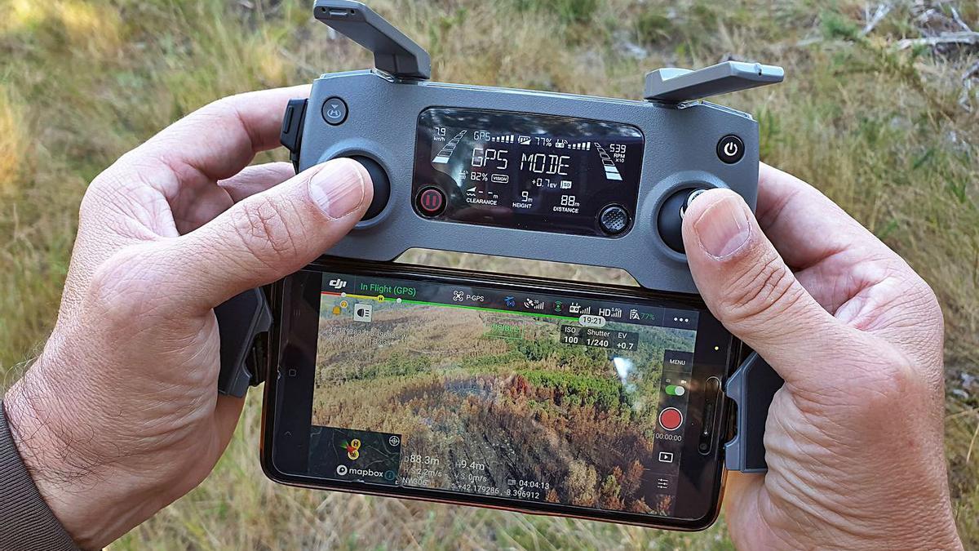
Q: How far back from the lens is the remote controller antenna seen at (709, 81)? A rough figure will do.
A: 358 mm
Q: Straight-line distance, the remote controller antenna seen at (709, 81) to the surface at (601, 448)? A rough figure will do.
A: 133 mm
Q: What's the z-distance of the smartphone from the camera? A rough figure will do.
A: 411 mm
